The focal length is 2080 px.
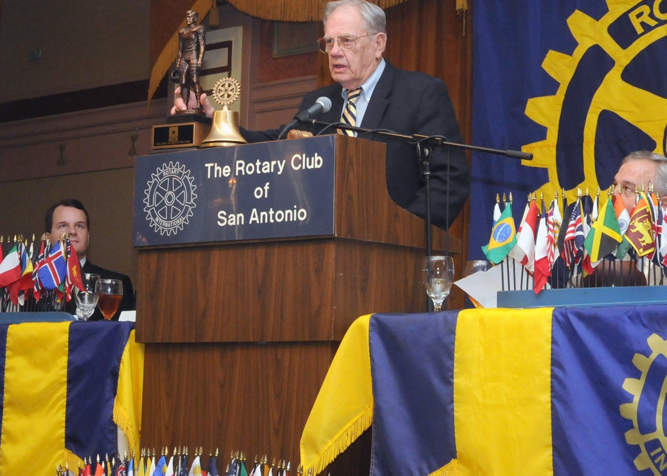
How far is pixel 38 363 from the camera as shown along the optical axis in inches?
232

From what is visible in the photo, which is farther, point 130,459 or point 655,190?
point 655,190

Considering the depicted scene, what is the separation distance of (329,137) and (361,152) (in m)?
0.16

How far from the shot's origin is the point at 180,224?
523 cm

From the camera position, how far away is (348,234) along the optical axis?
480 centimetres

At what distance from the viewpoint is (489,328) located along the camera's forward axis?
4395mm

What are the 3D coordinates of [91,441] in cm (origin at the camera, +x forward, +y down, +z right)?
(556, 54, -64)

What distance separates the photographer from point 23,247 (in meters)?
6.33

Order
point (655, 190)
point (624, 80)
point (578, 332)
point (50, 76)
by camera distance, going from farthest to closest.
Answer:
1. point (50, 76)
2. point (624, 80)
3. point (655, 190)
4. point (578, 332)

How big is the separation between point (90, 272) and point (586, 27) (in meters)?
2.55

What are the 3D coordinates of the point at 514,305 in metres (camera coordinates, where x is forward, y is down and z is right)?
(4.62, 0.15, 0.40)

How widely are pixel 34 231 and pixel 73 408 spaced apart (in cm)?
923

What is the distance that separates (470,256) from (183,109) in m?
4.52

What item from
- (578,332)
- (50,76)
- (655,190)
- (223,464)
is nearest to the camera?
(578,332)

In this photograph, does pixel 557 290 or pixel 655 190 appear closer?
pixel 557 290

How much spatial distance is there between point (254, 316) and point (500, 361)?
0.81 metres

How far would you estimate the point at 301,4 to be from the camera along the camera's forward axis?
11.1 metres

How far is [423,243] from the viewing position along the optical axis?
17.6 ft

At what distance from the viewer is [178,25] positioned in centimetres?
1203

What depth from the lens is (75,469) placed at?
558 cm

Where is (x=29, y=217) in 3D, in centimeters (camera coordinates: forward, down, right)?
(1507, -15, -220)

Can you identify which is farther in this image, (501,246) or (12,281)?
(12,281)

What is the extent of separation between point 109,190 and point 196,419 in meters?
9.16
